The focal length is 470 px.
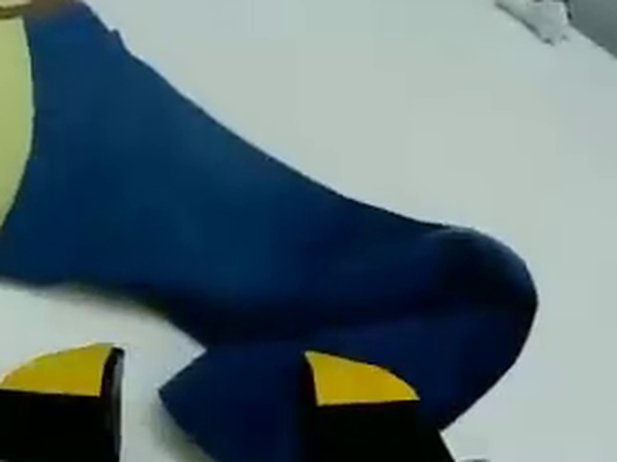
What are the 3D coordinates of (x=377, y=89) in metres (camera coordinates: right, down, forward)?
(0.052, -0.099, 0.325)

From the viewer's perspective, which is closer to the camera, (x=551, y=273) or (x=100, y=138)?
(x=100, y=138)

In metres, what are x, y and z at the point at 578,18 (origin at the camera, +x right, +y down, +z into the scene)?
(1.162, -0.765, 1.551)

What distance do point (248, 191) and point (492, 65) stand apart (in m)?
0.363

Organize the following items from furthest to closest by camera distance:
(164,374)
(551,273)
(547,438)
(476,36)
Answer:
(476,36) > (551,273) > (547,438) > (164,374)

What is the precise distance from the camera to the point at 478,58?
449mm

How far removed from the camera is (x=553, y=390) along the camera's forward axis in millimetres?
211

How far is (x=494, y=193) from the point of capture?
295 millimetres

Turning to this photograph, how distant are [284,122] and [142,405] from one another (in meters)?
0.176

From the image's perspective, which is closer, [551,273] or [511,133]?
[551,273]

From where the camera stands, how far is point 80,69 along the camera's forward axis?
8.74 inches

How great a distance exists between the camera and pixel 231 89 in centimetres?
26.6

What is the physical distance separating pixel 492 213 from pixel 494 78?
8.44 inches

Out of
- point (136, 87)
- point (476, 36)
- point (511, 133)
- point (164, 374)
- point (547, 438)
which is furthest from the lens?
point (476, 36)

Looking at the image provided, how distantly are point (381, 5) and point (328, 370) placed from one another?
1.444ft

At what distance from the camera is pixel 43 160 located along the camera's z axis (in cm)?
17.8

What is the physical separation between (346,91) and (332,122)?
0.041 metres

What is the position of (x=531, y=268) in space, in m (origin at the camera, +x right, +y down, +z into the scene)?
(0.137, 0.028, 0.263)

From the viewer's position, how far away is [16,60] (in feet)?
0.682

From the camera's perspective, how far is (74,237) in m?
0.164

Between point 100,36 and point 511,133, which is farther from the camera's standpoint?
point 511,133

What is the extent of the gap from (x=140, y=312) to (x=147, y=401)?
0.035 meters

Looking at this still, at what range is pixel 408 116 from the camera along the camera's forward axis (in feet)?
1.043
